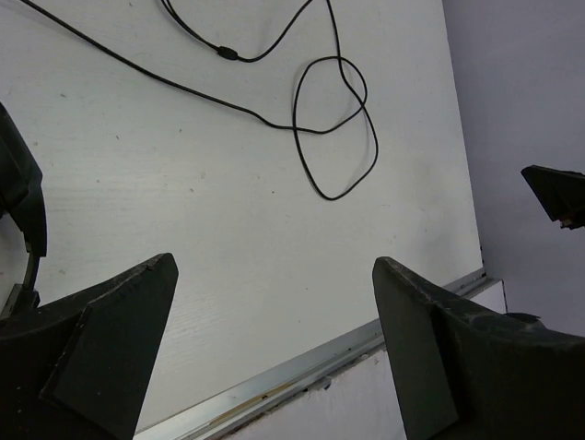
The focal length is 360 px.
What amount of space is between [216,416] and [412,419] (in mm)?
271

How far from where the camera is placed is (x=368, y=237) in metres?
0.508

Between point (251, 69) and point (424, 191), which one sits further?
point (424, 191)

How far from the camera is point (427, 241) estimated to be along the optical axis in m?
0.621

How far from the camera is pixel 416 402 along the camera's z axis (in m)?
0.103

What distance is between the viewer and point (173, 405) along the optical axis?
0.974ft

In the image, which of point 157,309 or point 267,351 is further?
point 267,351

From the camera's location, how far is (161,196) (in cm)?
31.1

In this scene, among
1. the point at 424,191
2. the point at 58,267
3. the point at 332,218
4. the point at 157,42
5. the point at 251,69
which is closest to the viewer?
the point at 58,267

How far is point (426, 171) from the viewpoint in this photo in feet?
2.128

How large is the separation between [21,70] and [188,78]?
0.133 meters

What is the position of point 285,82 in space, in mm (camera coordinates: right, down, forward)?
(-9, -163, 430)

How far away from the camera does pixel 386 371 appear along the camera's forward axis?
0.501 m

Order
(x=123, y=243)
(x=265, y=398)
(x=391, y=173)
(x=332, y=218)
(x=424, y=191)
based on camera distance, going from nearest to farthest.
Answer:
(x=123, y=243) → (x=265, y=398) → (x=332, y=218) → (x=391, y=173) → (x=424, y=191)

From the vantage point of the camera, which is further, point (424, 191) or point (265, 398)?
point (424, 191)

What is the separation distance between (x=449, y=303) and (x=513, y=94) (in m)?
0.853

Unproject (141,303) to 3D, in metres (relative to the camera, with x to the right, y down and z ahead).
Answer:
(-0.050, 0.027, 0.117)

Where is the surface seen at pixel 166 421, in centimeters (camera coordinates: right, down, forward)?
(-10.4, 16.6, 29.3)

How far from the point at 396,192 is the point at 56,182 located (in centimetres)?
46.0

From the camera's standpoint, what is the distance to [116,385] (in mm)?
99

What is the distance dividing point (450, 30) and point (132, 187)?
851 mm

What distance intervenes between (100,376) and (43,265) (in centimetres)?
20.0

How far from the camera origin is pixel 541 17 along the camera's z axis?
2.387 feet
